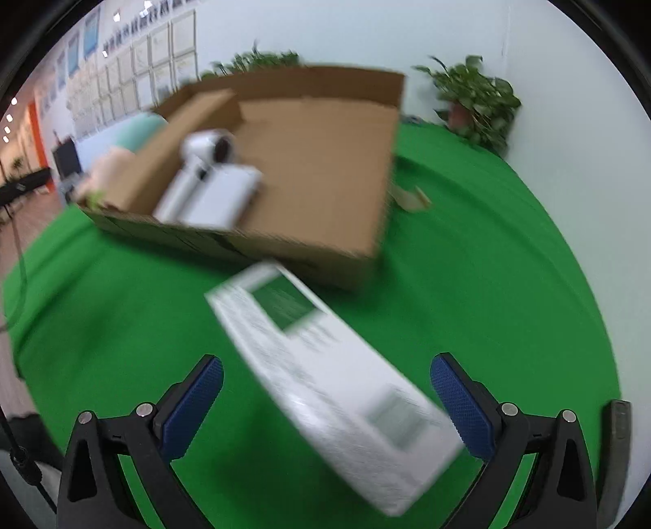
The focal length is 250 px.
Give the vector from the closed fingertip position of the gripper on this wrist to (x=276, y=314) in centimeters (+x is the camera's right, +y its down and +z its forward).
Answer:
(-3.2, -1.1, 3.6)

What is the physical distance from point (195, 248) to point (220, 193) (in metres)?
0.067

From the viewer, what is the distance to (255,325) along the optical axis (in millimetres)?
158

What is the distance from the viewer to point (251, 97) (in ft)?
1.270

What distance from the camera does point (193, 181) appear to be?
10.14 inches

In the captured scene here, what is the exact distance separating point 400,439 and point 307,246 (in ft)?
0.445

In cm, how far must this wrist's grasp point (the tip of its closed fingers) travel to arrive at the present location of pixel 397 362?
7.3

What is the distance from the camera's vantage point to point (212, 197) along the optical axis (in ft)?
0.792

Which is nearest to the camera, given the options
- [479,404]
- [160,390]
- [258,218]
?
[479,404]

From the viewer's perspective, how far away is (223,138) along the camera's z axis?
26.9 centimetres

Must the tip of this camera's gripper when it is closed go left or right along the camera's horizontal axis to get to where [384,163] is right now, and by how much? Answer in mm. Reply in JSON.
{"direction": "right", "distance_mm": 74}

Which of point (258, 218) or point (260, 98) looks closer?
point (258, 218)

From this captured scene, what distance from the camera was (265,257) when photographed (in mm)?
201

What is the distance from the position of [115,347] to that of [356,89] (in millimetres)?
490

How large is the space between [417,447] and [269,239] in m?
0.167

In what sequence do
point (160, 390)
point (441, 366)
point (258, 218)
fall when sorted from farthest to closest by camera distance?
point (258, 218) > point (160, 390) > point (441, 366)

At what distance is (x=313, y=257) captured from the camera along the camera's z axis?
6.99 inches

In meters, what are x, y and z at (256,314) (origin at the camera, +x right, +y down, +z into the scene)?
(-0.045, 0.025, 0.163)

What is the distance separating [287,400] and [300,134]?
0.335 meters

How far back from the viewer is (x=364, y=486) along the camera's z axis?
99 mm

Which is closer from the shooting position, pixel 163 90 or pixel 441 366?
pixel 441 366

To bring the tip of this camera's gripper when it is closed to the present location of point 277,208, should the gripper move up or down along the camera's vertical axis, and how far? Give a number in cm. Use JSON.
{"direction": "up", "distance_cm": 10.8}

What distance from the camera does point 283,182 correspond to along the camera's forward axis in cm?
27.2

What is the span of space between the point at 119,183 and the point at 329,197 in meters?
0.278

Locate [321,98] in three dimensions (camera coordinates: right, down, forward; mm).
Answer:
(-3, -324, 370)

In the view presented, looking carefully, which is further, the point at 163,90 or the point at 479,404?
the point at 163,90

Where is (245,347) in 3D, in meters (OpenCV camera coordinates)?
(-0.049, 0.045, 0.149)
